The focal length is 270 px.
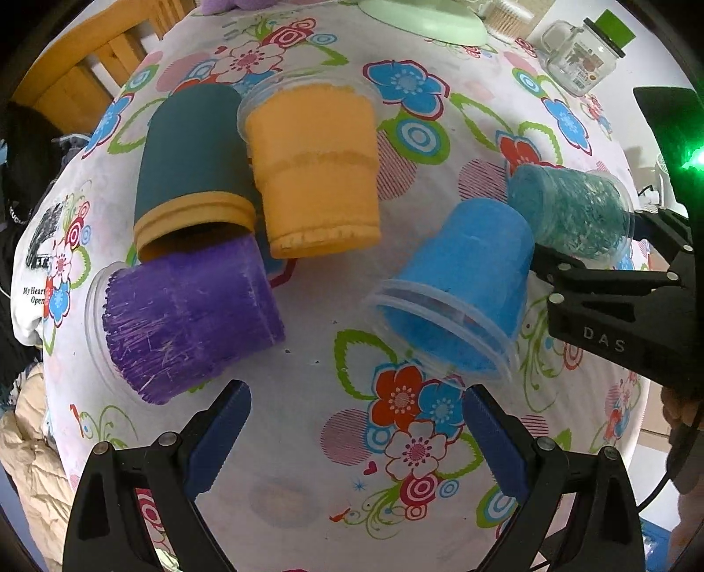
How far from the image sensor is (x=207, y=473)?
0.07m

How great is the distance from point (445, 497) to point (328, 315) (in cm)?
15.3

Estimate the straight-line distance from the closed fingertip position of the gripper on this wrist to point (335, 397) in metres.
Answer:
0.03

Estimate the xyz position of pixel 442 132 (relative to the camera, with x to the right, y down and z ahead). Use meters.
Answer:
(0.067, -0.132, 0.166)

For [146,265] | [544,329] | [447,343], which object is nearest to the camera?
[146,265]

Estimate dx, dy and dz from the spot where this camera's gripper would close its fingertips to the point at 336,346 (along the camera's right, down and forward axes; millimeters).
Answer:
(-10, -12, 19)

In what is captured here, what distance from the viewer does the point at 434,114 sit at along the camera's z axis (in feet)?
0.55

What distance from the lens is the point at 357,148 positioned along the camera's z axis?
0.328ft

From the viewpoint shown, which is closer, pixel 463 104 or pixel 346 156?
pixel 346 156

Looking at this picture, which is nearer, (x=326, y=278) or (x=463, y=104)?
(x=326, y=278)

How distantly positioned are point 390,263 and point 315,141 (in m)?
0.08

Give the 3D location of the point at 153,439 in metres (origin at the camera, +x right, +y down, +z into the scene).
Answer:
(-0.140, 0.093, 0.132)

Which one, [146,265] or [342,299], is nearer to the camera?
[146,265]

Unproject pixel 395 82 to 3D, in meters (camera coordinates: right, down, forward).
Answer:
(0.034, -0.186, 0.166)

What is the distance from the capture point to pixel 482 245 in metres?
0.10

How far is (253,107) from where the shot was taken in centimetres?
9.1

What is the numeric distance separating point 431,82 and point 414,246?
0.542ft

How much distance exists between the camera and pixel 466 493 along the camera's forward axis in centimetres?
15.2

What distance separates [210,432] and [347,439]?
9.3 centimetres

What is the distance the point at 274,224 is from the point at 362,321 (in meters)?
0.07

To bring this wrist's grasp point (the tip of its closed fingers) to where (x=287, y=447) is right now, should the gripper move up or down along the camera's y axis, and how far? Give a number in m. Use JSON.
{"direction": "down", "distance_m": 0.050}

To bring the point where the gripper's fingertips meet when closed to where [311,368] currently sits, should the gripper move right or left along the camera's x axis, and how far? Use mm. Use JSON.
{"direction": "left", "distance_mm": 24}

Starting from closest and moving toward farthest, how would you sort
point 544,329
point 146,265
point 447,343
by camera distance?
point 146,265 → point 447,343 → point 544,329

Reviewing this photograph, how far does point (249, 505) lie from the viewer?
136 mm

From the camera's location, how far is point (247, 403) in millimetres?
107

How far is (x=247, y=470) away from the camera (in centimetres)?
13.8

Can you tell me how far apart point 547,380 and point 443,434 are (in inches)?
3.73
